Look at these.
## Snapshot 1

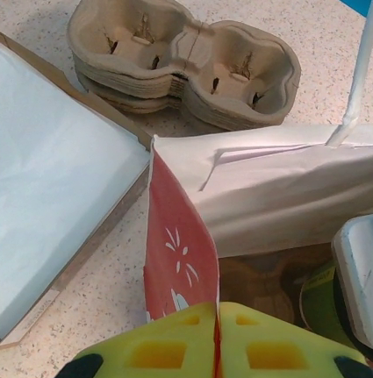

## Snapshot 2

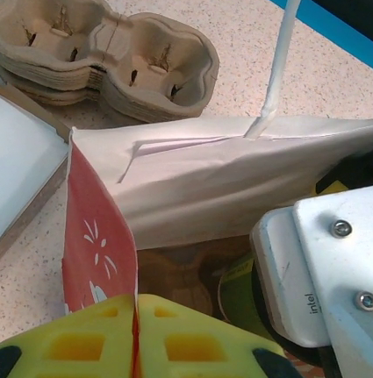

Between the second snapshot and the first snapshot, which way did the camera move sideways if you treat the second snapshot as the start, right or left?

left

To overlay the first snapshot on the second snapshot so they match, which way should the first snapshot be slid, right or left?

left

